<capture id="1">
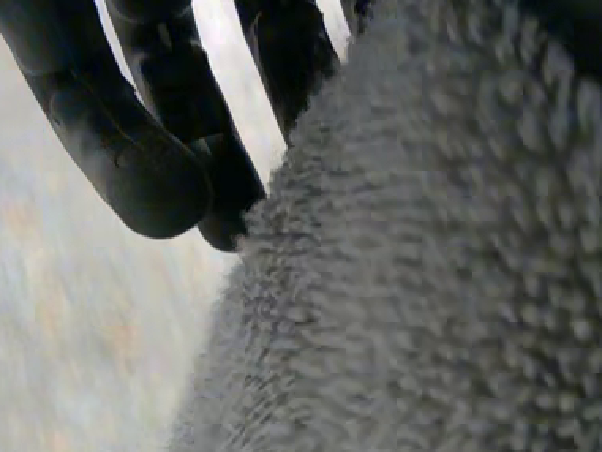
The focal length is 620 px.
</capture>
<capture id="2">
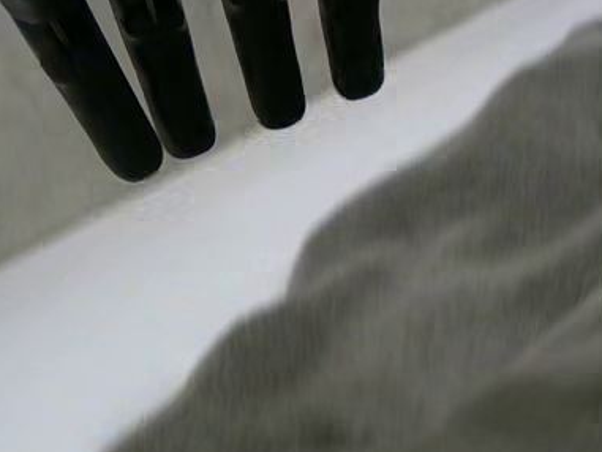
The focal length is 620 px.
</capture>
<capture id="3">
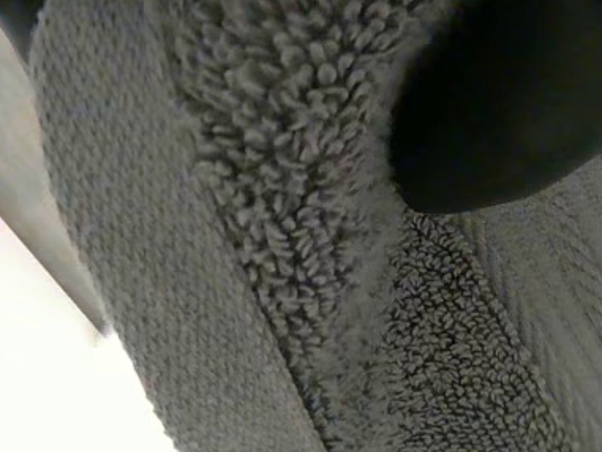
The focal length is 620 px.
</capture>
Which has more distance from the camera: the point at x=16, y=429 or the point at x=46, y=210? the point at x=46, y=210
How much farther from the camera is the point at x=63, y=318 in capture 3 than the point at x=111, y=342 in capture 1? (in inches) 4.0 in
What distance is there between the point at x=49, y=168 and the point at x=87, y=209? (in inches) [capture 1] about 2.2 in
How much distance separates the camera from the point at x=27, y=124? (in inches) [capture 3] about 26.8 in
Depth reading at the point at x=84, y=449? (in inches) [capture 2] about 11.3 in
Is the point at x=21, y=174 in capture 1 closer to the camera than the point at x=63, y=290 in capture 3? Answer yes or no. yes
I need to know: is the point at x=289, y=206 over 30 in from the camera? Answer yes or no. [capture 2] no
